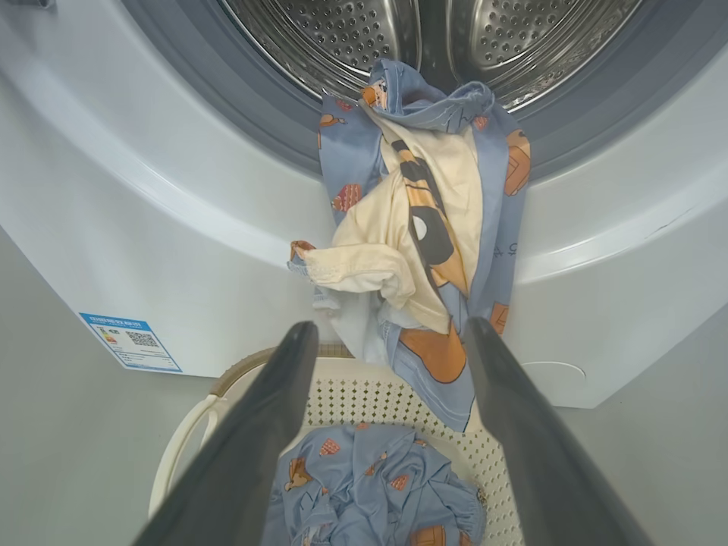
**Question:** Depth estimate for the spot at pixel (670, 33), please.
**Answer:** 166 mm.

**Question:** Determine whether the spot at pixel (381, 329) is positioned farther from the camera than the spot at pixel (669, 400). Yes or no?
**Answer:** No.

**Question:** Checking: how far is the spot at pixel (606, 285) from my camera right now?
**Answer:** 269 mm.

**Question:** I need to know which is nearer the camera, the spot at pixel (273, 176) or the spot at pixel (117, 249).
**Answer:** The spot at pixel (273, 176).

**Question:** Depth reading at the spot at pixel (691, 287)?
**Answer:** 262 mm.

